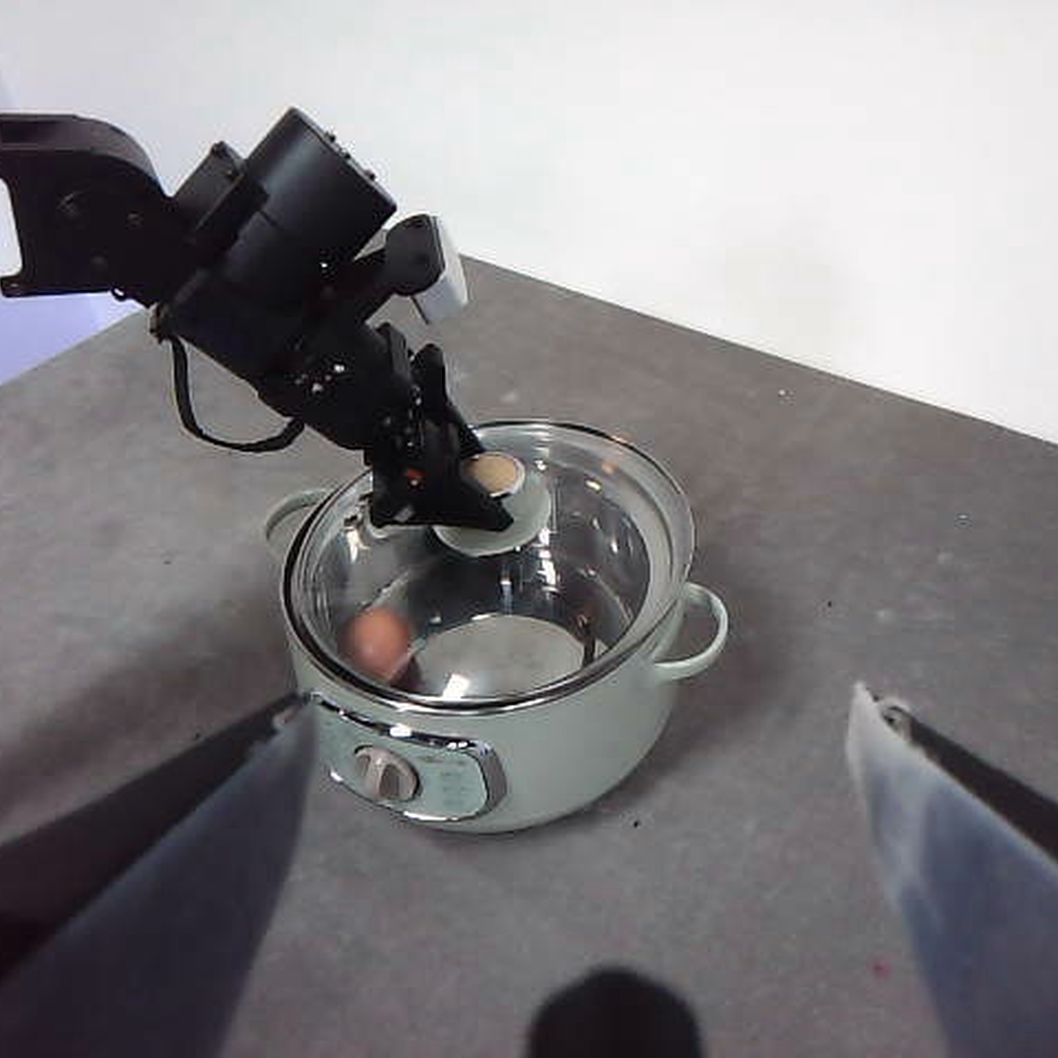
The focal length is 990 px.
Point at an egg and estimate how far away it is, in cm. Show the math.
Pixel: (375, 640)
Edge pixels: (354, 617), (404, 667)
Apparent size = sqrt((404 - 354)^2 + (667 - 617)^2) = 71 px
True size: about 4.6 cm
Depth = focal length * true size / apparent size = 990 * 4.6 / 71 = 64.1 cm
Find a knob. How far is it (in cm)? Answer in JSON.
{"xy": [386, 776], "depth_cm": 53.2}
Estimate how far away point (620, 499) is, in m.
0.62
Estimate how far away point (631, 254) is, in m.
1.02
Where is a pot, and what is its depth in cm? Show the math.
Pixel: (532, 721)
Edge pixels: (307, 698), (689, 561)
Apparent size = sqrt((689 - 307)^2 + (698 - 561)^2) = 406 px
True size: about 22.6 cm
Depth = focal length * true size / apparent size = 990 * 22.6 / 406 = 55.1 cm
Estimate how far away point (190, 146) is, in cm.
127.6
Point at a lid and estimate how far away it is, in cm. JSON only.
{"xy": [430, 622], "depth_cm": 68.4}
